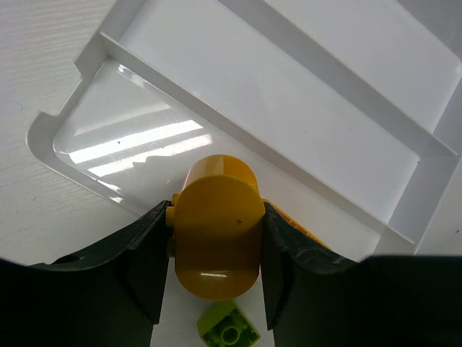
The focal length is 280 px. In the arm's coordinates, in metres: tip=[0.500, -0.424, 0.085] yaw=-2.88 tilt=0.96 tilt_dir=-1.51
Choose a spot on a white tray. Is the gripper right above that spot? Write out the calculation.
White tray: at (326, 93)
Spot straight below the gripper: (215, 208)
Offset right in the picture ≈ 0.104 m
Offset up in the picture ≈ 0.088 m
Picture right, in the arm's axes = (cos(yaw), sin(yaw)) = (cos(-2.88), sin(-2.88)) = (-0.966, -0.259)
Picture up, in the arm's axes = (-sin(yaw), cos(yaw)) = (0.259, -0.966)
Move = offset right · picture right + offset up · picture up = 0.104 · (-0.966, -0.259) + 0.088 · (0.259, -0.966) = (-0.078, -0.112) m
Goal = tip + move = (0.500, -0.424) + (-0.078, -0.112) = (0.422, -0.536) m
Length of the move = √((-0.078)² + (-0.112)²) = 0.136 m
Lined up (within 0.02 m)? 0.136 ≥ 0.02, so no
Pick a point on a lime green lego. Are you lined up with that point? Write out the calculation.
Lime green lego: at (224, 327)
Spot straight below the gripper: (215, 208)
Offset right in the picture ≈ 0.017 m
Offset up in the picture ≈ -0.084 m
Picture right, in the arm's axes = (cos(yaw), sin(yaw)) = (cos(-2.88), sin(-2.88)) = (-0.966, -0.259)
Picture up, in the arm's axes = (-sin(yaw), cos(yaw)) = (0.259, -0.966)
Move = offset right · picture right + offset up · picture up = 0.017 · (-0.966, -0.259) + (-0.084) · (0.259, -0.966) = (-0.038, 0.077) m
Goal = tip + move = (0.500, -0.424) + (-0.038, 0.077) = (0.462, -0.347) m
Length of the move = √((-0.038)² + 0.077²) = 0.086 m
Lined up (within 0.02 m)? 0.086 ≥ 0.02, so no
